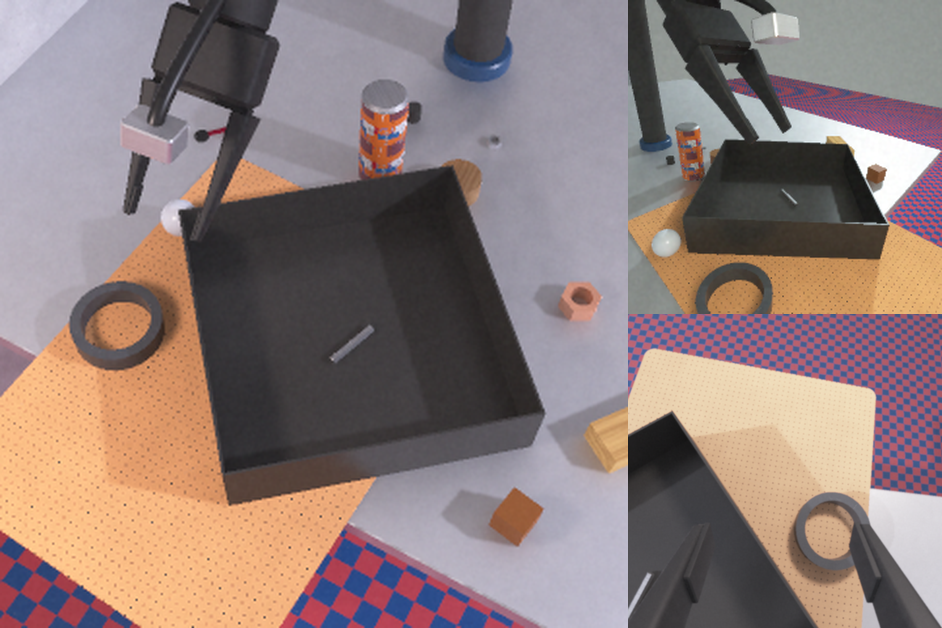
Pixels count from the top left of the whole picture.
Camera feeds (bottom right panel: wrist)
Is the driver bit to your left, gripper-wise? Answer yes or no.
=> Yes
What direction, left or right, puts the gripper in line with the roll of tape?
=> Right
find the forward offset of the bin from the fingertips along the tool axis
Roughly is fine.
=> 14 cm
What's the left-right separation from the fingertips to the bin? Roughly is fine.
=> 18 cm left
How far to go forward till I'm level with the roll of tape? Roughly is fine.
=> 15 cm
